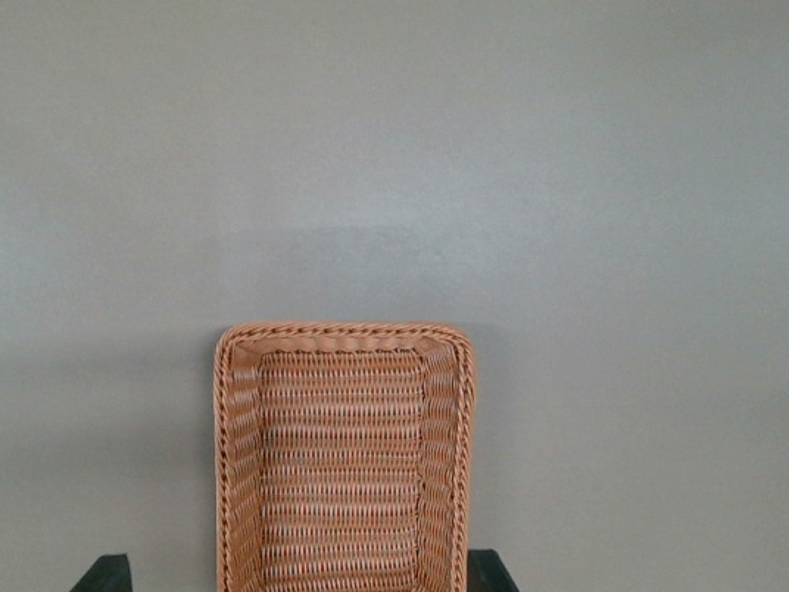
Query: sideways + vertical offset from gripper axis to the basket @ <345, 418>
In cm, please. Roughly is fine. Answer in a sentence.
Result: It's 2 cm right and 6 cm down in the gripper's frame.
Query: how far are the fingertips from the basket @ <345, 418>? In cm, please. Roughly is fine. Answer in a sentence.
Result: The distance separating the basket @ <345, 418> from the fingertips is 43 cm.
